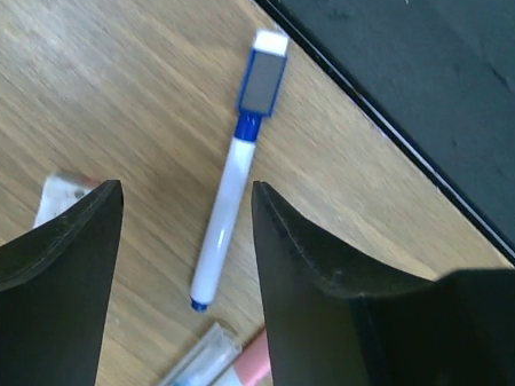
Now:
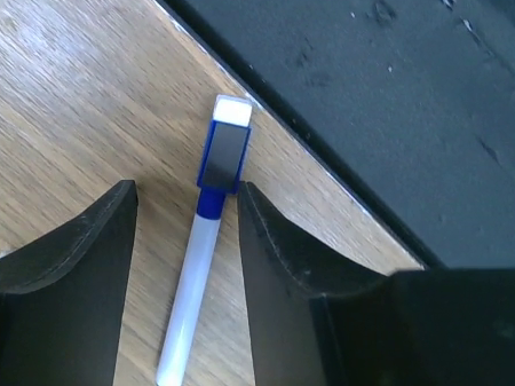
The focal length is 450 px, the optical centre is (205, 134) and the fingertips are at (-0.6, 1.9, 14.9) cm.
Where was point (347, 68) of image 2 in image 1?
[367, 0]
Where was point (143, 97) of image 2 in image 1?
[180, 28]
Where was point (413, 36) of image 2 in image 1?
out of view
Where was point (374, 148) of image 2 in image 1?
[393, 76]
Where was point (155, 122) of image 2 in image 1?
[192, 51]
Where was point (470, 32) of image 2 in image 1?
out of view
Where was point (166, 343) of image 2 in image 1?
[200, 260]
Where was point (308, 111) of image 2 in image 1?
[332, 42]
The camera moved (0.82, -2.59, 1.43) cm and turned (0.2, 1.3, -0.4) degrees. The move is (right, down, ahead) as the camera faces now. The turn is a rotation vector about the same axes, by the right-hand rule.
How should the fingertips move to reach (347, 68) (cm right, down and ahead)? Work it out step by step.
In image 1: (367, 0)
Lens distortion: small
Corrected for the turn = (367, 0) rotated by (-0.2, -1.3, 0.4) degrees = (356, 4)
Shift in y = 4 - 68 = -64 px
Pixels from centre = 4 - 134 = -130 px
Depth = (focal length * move down - pixels from centre * move ahead) / shift = (450 * (-2.59) - (-130) * 1.43) / (-64) = (-1165.5 - (-185.9)) / (-64) = -979.6 / (-64) = 15.3 cm
Right of the camera = (x - centre x) * depth / focal length = (347 - 205) * 15.3 / 450 = 4.8 cm
Down from the camera = (y - centre y) * depth / focal length = (68 - 134) * 15.3 / 450 = -2.2 cm
Offset = (right, down, depth) - fingertips = (4.8, -2.2, 15.3) - (-0.6, 1.9, 14.9) = (5.4, -4.1, 0.4) cm
Between the fingers? no
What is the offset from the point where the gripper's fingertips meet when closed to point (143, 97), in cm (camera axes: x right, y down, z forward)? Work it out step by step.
In image 1: (180, 28)
Lens distortion: small
Corrected for the turn = (180, 28) rotated by (-0.2, -1.3, 0.4) degrees = (171, 29)
Shift in y = 29 - 97 = -68 px
Pixels from centre = 29 - 134 = -105 px
Depth = (focal length * move down - pixels from centre * move ahead) / shift = (450 * (-2.59) - (-105) * 1.43) / (-68) = (-1165.5 - (-150.15)) / (-68) = -1015.35 / (-68) = 14.9 cm
Right of the camera = (x - centre x) * depth / focal length = (143 - 205) * 14.9 / 450 = -2.1 cm
Down from the camera = (y - centre y) * depth / focal length = (97 - 134) * 14.9 / 450 = -1.2 cm
Offset = (right, down, depth) - fingertips = (-2.1, -1.2, 14.9) - (-0.6, 1.9, 14.9) = (-1.5, -3.1, 0.0) cm
Between the fingers? no
